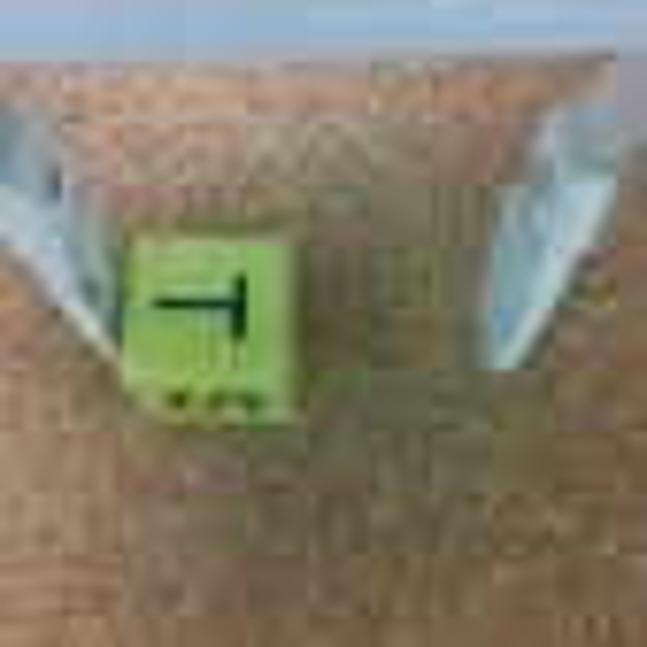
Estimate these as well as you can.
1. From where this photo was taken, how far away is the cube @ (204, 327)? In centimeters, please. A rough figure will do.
17
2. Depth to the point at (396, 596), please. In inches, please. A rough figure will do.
7
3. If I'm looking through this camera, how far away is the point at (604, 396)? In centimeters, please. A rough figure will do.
20
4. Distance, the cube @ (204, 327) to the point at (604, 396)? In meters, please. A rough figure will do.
0.10
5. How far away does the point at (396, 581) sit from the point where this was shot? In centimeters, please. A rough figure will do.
18
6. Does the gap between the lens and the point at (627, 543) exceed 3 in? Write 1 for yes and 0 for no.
1
